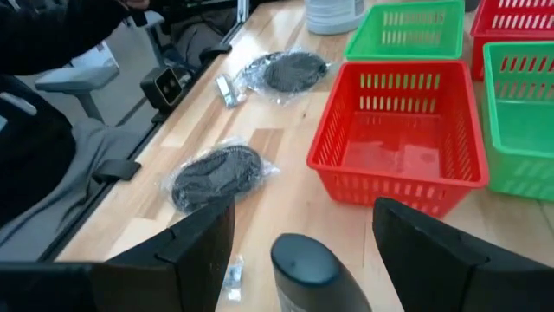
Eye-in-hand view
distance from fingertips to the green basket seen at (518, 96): 0.298 m
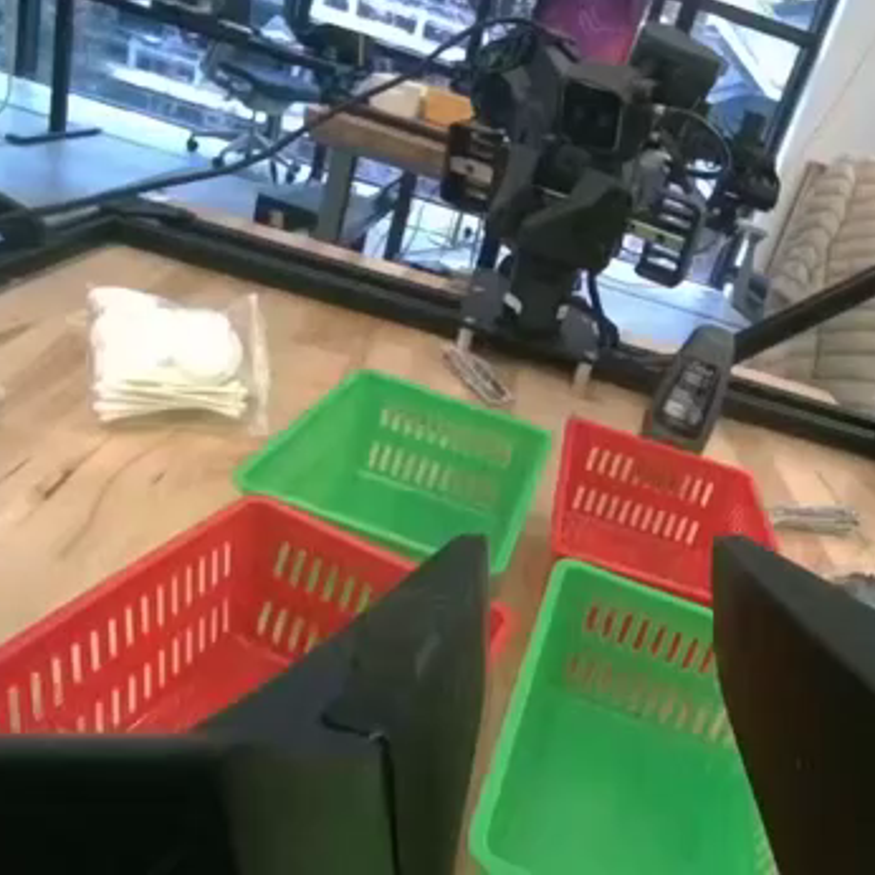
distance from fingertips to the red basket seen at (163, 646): 0.225 m
